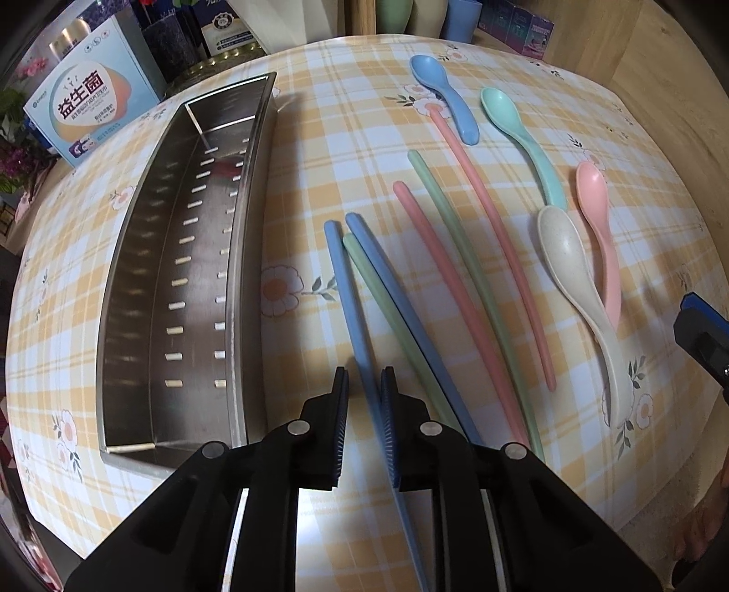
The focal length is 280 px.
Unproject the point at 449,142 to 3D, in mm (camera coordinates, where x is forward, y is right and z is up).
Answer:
(182, 66, 123)

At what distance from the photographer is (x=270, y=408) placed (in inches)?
5.03

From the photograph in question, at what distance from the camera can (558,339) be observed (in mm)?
133

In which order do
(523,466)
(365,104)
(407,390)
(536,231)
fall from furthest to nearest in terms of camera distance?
(365,104) → (536,231) → (407,390) → (523,466)

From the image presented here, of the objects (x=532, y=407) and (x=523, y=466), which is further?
(x=532, y=407)

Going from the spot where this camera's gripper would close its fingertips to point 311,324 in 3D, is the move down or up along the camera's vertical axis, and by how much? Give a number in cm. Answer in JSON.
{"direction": "up", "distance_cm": 2.4}

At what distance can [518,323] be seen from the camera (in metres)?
0.14

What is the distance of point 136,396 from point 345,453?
4.89 inches

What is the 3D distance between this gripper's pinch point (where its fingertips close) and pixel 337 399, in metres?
0.04

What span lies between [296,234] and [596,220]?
21.7cm

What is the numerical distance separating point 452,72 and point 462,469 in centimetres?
36.6

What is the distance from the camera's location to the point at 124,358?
0.372 feet

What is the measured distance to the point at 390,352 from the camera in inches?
5.32

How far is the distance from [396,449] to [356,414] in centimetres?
5.5

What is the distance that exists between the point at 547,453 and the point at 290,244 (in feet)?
0.62

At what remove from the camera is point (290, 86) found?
0.22 metres

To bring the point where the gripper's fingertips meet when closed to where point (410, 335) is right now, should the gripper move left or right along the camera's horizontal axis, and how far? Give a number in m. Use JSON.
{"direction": "right", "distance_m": 0.024}

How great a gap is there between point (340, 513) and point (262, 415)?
63 millimetres

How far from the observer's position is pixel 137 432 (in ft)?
0.36

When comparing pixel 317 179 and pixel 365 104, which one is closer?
pixel 317 179

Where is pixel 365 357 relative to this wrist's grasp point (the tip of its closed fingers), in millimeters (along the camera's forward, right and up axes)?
(3, 1, 8)

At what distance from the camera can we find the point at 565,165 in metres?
0.18

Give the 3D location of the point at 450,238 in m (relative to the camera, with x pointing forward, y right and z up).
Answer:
(0.155, 0.051, 0.038)

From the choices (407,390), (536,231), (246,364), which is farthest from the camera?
(536,231)

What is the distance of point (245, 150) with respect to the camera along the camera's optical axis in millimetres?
189

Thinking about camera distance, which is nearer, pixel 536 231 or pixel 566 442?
pixel 566 442

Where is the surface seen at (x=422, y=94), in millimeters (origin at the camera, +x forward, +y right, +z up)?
(210, 57, 200)
